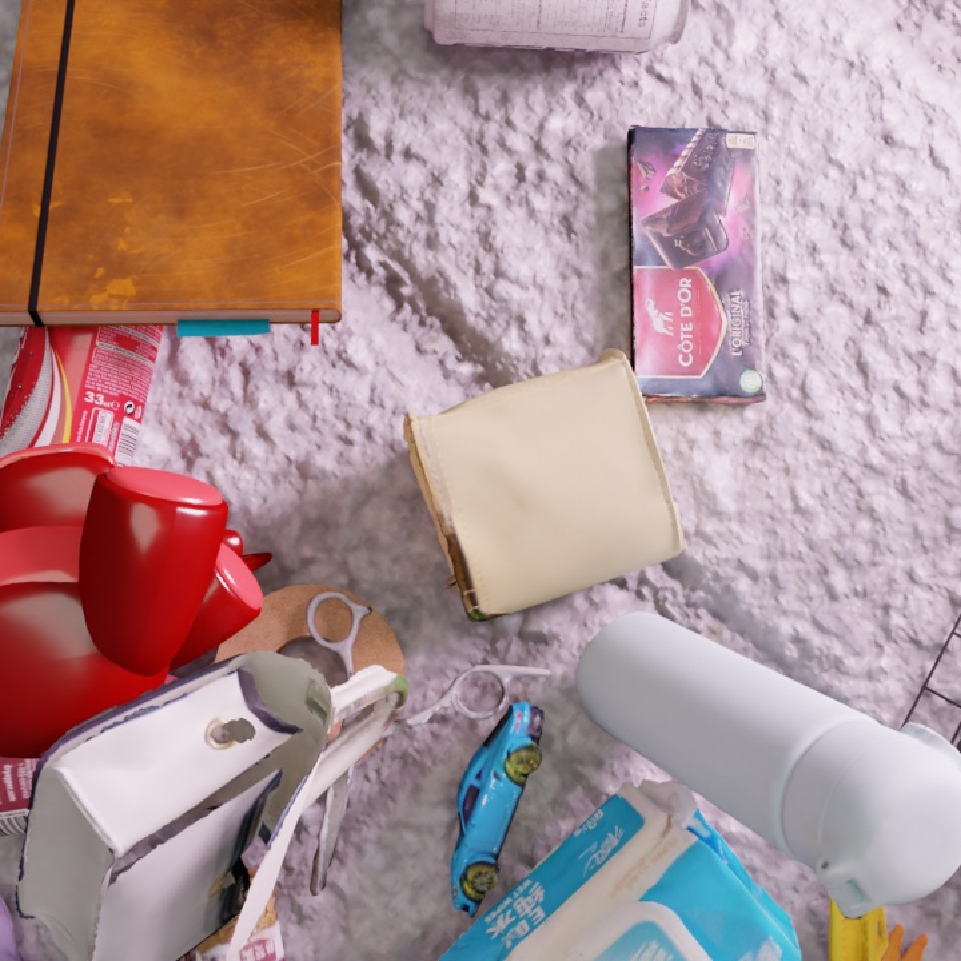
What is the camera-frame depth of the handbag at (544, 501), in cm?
61.3
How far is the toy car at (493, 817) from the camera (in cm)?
60.3
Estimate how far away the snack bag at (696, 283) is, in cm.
66.6
